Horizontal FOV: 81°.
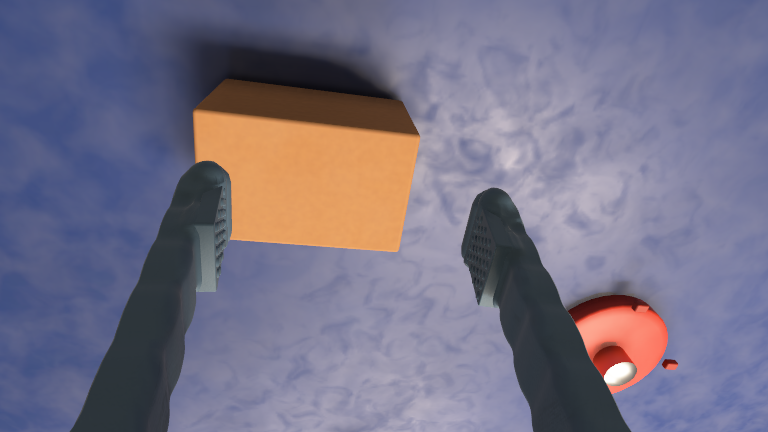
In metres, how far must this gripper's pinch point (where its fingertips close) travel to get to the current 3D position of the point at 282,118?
0.126

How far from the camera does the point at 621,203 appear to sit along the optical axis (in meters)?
0.433

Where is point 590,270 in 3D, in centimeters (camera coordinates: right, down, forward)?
(21.4, 5.7, 46.8)

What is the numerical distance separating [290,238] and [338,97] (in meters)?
0.113

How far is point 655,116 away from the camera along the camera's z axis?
1.290 ft

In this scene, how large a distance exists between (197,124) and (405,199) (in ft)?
0.456

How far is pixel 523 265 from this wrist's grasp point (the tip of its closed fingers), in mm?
68

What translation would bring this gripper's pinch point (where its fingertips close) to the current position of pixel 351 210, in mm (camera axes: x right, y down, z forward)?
(-10, -3, 132)

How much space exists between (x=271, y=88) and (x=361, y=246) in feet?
0.445

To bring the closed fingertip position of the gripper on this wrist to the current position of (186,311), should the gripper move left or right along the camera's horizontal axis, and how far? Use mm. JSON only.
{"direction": "left", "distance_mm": 40}

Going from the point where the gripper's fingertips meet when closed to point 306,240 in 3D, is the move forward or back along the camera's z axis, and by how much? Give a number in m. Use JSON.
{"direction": "forward", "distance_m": 0.139}

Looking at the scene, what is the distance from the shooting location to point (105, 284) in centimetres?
42.2

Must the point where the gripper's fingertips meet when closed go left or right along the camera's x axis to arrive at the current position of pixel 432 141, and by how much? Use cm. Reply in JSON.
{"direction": "right", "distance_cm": 5.3}

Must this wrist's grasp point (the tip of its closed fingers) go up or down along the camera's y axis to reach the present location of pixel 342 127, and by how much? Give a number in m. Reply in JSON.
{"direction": "up", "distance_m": 0.054}

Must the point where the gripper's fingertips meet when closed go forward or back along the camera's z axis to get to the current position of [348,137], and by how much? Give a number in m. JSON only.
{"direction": "forward", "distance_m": 0.107}

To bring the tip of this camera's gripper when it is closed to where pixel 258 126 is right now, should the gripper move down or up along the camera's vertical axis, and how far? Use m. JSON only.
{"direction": "up", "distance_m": 0.054}

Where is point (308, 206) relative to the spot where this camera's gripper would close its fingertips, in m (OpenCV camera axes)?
(-0.039, -0.006, 0.127)

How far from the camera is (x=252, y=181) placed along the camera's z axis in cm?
29.1

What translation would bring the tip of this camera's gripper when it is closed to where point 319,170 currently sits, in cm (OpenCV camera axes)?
(-3.0, -2.9, 11.6)

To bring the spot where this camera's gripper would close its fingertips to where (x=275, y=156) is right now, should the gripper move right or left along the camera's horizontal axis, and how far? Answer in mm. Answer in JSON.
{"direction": "left", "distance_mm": 57}
